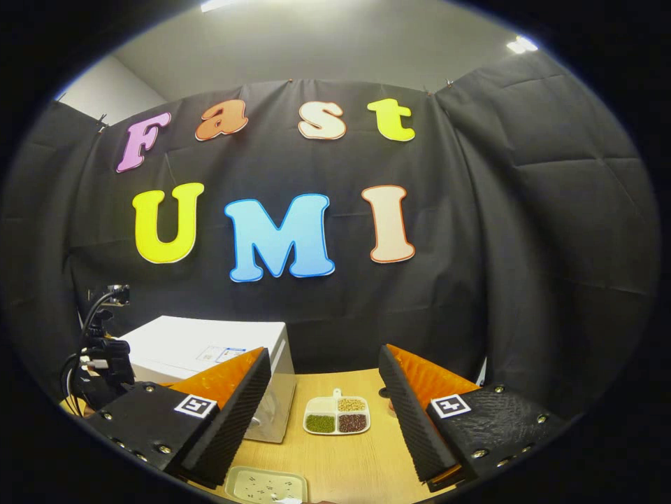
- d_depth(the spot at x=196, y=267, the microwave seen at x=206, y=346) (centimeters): 27.6
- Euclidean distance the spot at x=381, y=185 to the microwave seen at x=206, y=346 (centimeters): 70.5
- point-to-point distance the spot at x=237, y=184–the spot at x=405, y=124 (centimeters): 66.9
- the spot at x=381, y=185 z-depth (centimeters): 69.6
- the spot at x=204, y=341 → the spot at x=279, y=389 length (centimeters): 19.2
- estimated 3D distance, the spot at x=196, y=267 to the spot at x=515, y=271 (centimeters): 96.6
